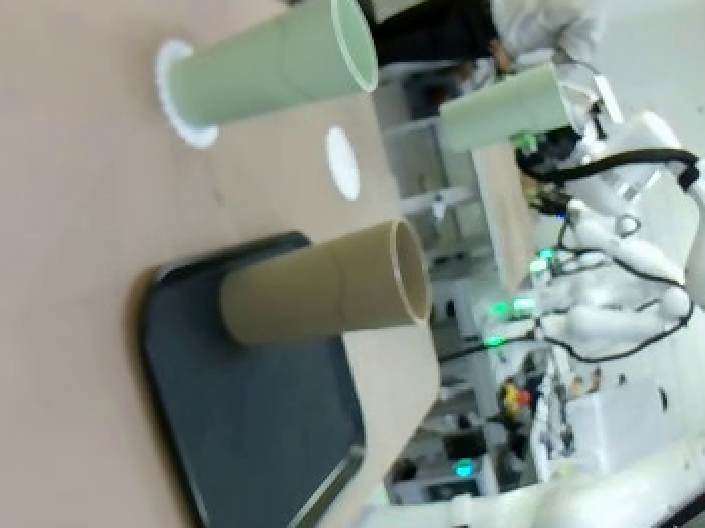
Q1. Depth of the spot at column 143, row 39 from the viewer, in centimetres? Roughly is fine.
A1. 58 cm

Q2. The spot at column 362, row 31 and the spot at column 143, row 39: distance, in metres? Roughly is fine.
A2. 0.19 m

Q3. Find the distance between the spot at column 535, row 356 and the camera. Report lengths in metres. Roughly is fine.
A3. 2.77 m

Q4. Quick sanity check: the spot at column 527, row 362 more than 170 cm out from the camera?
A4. yes

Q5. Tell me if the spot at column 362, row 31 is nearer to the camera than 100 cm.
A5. yes

